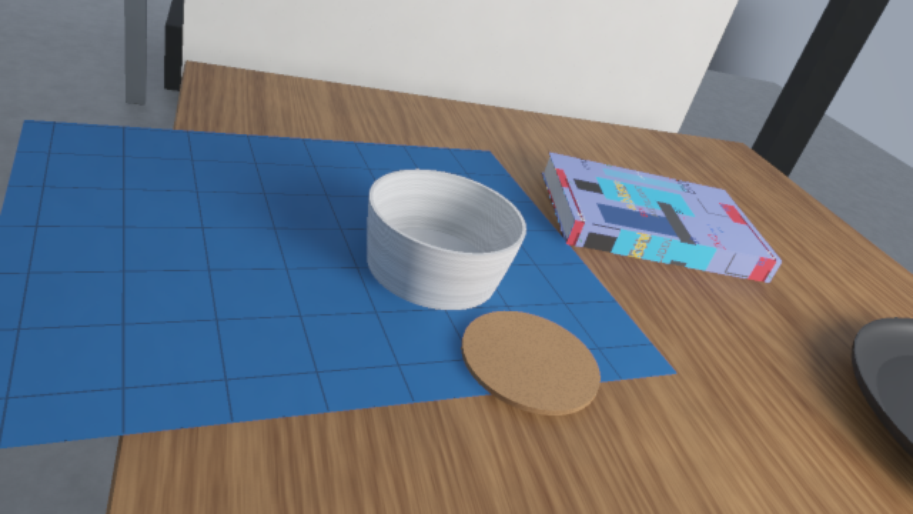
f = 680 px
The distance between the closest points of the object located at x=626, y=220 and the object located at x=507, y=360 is 123 mm.
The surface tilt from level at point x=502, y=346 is 0 degrees.
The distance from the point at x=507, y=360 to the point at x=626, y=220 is 226 mm.
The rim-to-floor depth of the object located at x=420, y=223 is 47 mm.
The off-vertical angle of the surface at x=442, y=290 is 10 degrees.
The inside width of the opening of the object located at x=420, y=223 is 107 mm.
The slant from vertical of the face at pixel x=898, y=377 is 90 degrees.
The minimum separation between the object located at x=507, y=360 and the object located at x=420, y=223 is 12 mm.
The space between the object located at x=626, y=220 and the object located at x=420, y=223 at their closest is 87 mm.
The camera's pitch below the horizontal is 32 degrees.
